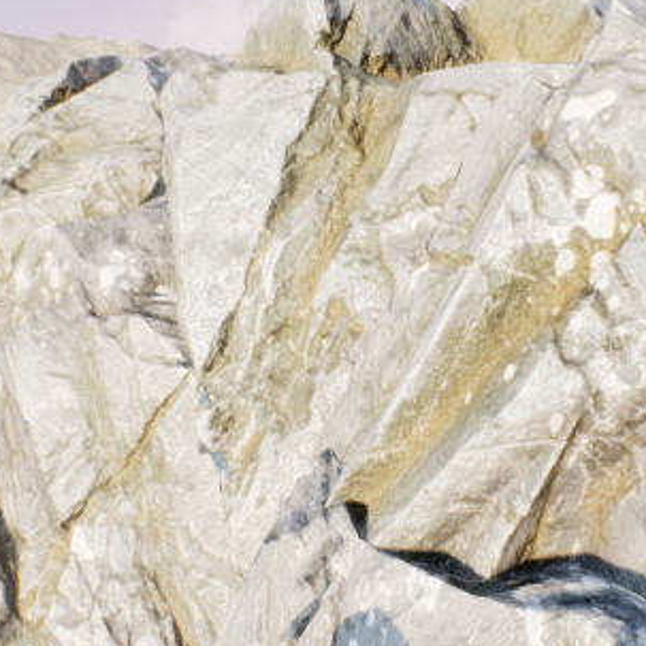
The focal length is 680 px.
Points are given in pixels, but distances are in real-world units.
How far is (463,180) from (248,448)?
7006mm

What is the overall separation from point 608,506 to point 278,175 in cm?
1050

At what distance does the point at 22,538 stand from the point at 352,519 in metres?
13.7

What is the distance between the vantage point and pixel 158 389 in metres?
15.7

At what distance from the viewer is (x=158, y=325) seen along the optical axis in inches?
632

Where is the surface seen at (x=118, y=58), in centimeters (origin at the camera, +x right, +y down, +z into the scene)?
(-900, -1168, 3026)

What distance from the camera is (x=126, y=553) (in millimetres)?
15942

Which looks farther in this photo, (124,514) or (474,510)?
(124,514)

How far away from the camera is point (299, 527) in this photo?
402 inches

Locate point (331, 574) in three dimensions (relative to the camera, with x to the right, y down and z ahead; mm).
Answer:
(120, 3334, 9103)

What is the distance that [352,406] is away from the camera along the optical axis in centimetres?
1237

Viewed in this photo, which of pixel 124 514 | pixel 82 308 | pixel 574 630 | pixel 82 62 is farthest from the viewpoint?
pixel 82 62

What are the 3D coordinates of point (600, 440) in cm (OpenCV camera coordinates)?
(309, 130, 750)

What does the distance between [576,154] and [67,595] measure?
14891 millimetres

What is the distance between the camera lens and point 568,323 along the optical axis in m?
7.75

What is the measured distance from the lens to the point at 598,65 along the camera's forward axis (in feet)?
29.8

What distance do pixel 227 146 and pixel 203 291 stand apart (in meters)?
3.73

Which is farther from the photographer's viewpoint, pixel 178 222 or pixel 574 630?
pixel 178 222

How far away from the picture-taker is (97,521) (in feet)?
54.2

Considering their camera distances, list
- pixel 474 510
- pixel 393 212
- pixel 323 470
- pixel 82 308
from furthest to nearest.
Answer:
pixel 82 308
pixel 393 212
pixel 323 470
pixel 474 510

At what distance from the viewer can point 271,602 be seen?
405 inches

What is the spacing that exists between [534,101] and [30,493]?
16.5 meters

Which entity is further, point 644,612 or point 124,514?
point 124,514
